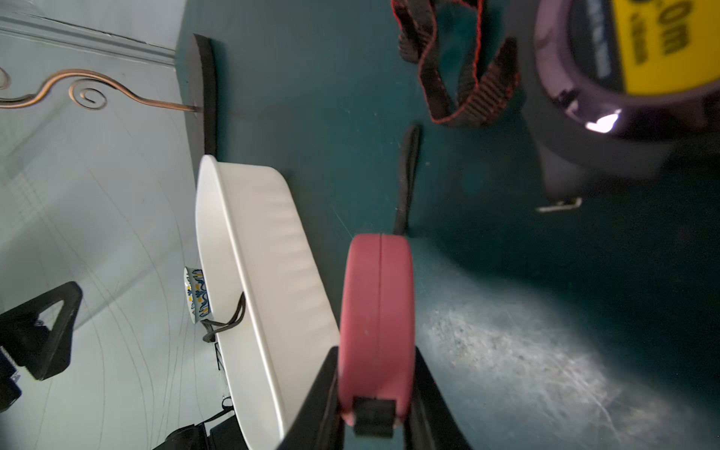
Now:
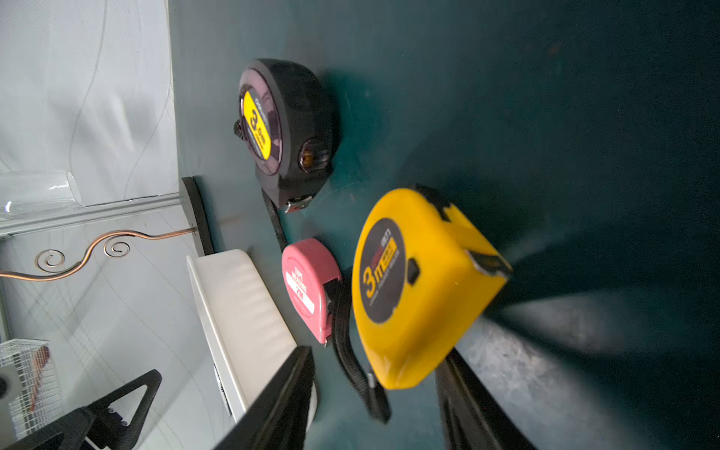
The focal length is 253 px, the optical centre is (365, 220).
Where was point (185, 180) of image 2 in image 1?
[198, 38]
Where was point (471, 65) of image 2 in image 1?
out of view
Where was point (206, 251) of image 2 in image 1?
[207, 145]
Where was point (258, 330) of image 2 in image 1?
[293, 292]
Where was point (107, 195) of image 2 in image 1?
[77, 13]
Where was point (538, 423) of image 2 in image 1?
out of view
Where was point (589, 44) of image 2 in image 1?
out of view
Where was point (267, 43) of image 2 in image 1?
out of view
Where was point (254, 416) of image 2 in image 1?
on the gripper
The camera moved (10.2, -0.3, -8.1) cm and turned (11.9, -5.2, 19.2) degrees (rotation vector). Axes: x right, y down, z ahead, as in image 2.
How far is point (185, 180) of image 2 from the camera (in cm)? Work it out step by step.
In image 1: (198, 38)
Lens distortion: small, but non-square pixels can throw off triangulation
Estimated depth ≈ 52.2 cm
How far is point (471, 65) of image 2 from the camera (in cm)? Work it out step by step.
In image 1: out of view, so can't triangulate
Estimated depth ≈ 8.5 cm
